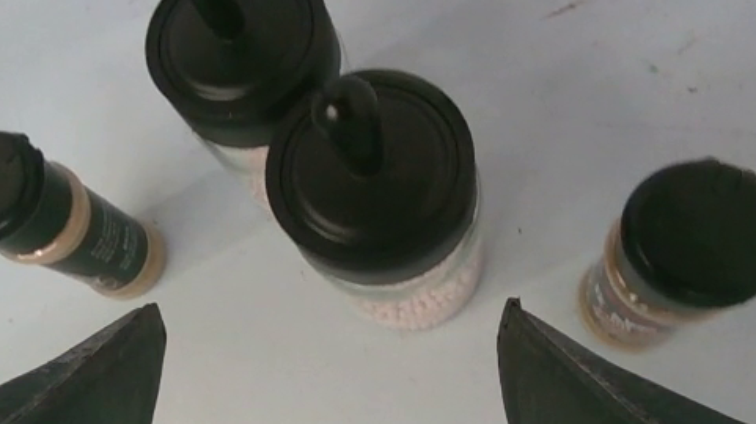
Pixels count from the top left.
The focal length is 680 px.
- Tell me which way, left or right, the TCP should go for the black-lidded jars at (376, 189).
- For the black-lidded jars at (376, 189), it's right.
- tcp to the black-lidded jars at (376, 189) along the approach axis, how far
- 2.0 in or so.
